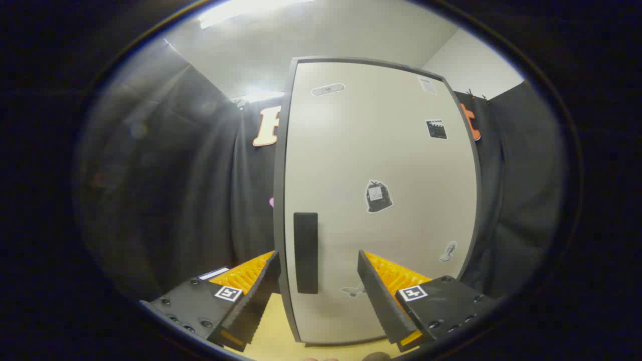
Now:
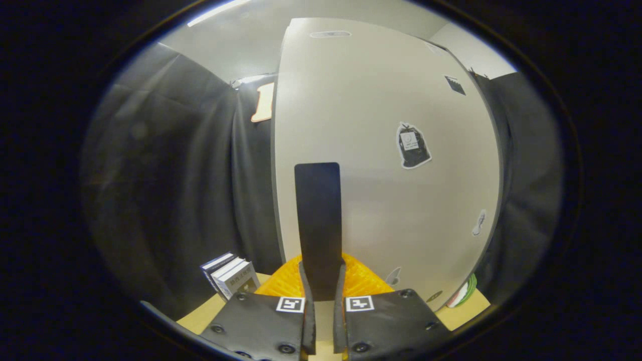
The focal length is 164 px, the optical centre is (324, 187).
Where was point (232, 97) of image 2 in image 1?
[237, 116]
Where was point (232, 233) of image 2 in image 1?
[228, 250]
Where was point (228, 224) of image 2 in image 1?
[224, 241]
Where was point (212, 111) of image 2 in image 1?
[216, 129]
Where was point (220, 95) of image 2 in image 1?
[225, 113]
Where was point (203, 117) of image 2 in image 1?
[207, 135]
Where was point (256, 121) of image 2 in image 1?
[257, 145]
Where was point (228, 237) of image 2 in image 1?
[224, 253]
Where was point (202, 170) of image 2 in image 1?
[203, 188]
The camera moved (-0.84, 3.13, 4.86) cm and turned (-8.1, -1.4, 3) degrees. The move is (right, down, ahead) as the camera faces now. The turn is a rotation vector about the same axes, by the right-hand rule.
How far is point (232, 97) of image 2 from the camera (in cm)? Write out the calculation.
In image 1: (237, 116)
Lens distortion: too large to triangulate
Estimated depth ≈ 71.9 cm
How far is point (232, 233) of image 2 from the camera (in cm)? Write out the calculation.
In image 1: (228, 250)
Lens distortion: too large to triangulate
Estimated depth ≈ 69.9 cm
